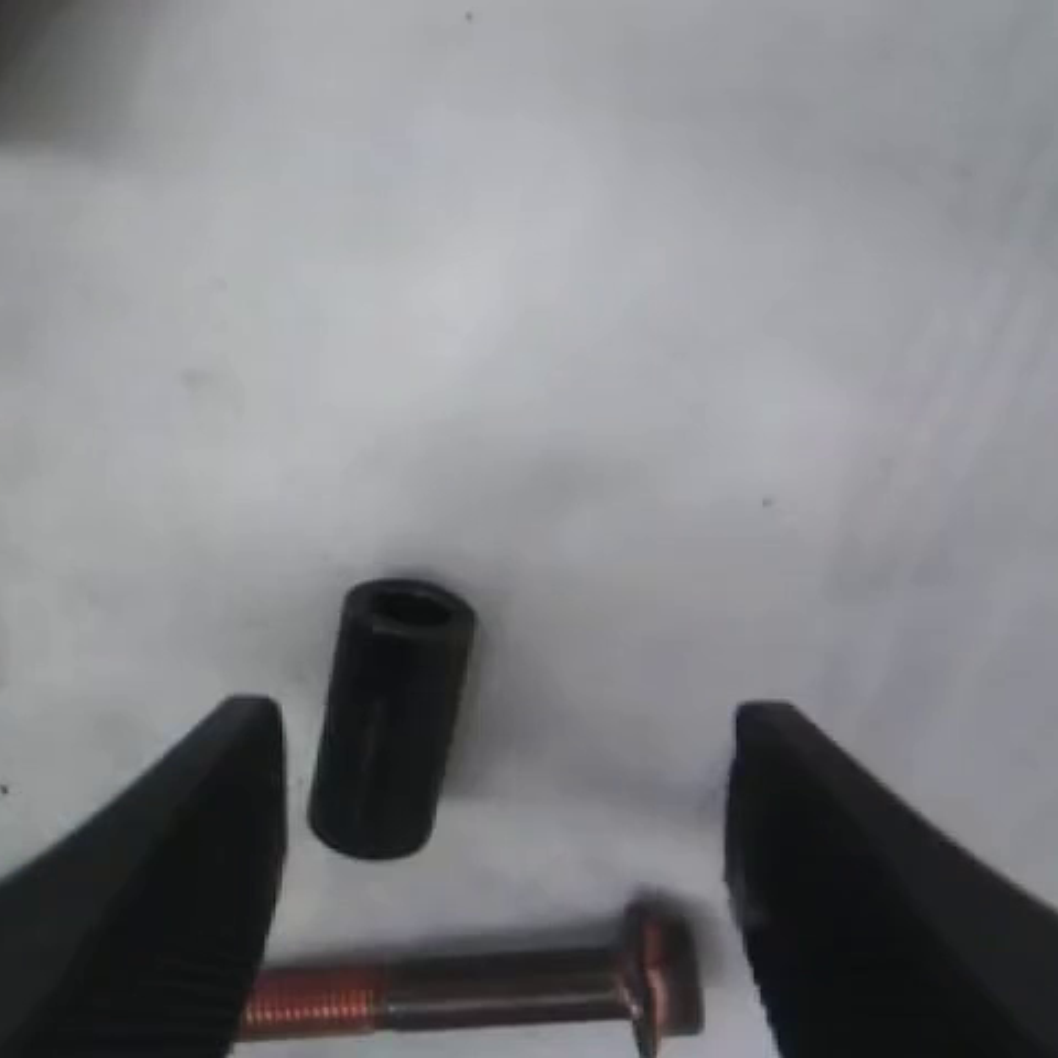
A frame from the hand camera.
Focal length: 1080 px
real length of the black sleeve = 0.039 m
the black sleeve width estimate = 0.018 m
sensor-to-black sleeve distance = 0.144 m
